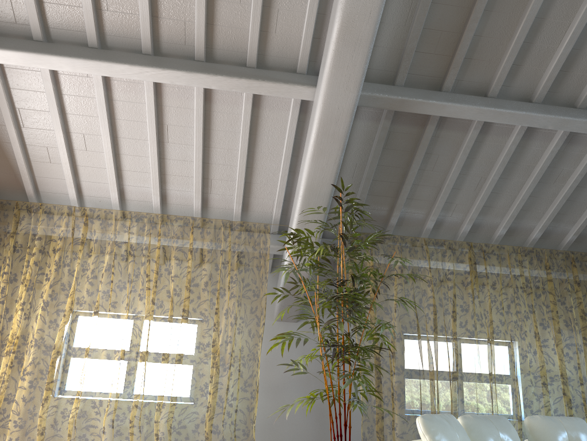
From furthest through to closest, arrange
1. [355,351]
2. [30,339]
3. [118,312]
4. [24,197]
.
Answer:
[118,312] → [30,339] → [24,197] → [355,351]

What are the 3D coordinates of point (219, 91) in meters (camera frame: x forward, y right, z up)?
(4.50, -0.65, 1.14)

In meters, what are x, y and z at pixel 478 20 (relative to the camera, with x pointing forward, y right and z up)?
(4.01, 1.46, 1.57)

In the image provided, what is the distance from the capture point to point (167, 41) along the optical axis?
4.16 metres

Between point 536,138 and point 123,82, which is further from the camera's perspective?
point 536,138

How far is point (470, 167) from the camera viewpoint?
516 cm

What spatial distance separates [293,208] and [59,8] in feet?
8.49

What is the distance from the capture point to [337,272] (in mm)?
4440

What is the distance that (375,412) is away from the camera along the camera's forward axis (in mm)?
10102

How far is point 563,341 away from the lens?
10.0 meters

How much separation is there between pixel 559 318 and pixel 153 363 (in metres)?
9.08

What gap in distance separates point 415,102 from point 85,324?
11.3m

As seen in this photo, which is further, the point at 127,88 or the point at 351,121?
the point at 127,88

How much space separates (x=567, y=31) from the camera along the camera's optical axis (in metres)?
4.15

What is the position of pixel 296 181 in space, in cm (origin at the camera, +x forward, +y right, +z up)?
(526, 3, 41)

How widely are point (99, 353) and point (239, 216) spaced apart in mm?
8829

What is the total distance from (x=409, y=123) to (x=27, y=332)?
12.0 m

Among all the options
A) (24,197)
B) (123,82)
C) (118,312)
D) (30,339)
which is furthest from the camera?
(118,312)

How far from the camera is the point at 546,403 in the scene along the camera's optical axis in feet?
41.6

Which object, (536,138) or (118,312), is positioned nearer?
(536,138)

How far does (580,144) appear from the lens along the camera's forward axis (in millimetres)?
4974

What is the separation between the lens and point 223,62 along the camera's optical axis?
431cm

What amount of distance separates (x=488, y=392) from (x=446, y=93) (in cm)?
743
